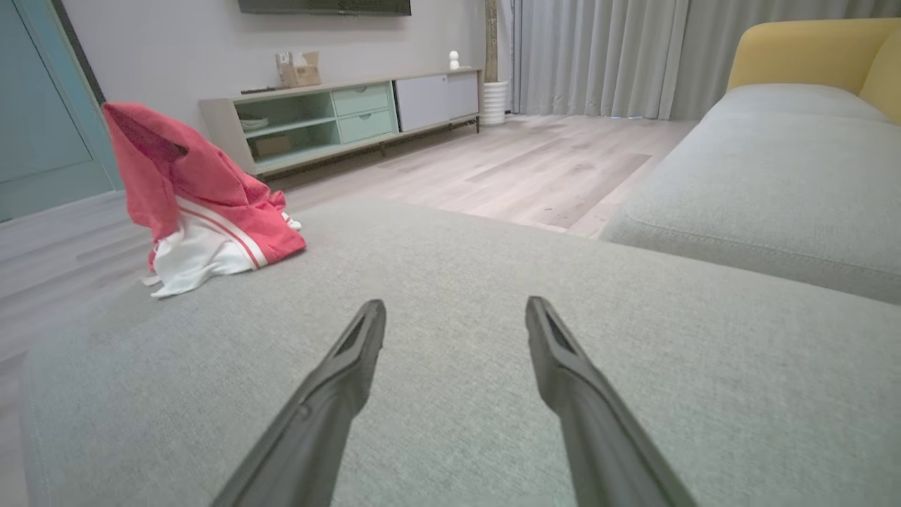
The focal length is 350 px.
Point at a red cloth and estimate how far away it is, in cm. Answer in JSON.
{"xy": [173, 166], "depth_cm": 35.3}
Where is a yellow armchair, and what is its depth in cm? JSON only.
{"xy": [799, 60], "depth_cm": 178.5}
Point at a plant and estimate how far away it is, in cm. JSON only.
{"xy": [493, 18], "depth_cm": 293.9}
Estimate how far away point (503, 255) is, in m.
0.355
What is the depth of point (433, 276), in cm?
32.6
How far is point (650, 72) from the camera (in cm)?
292.8
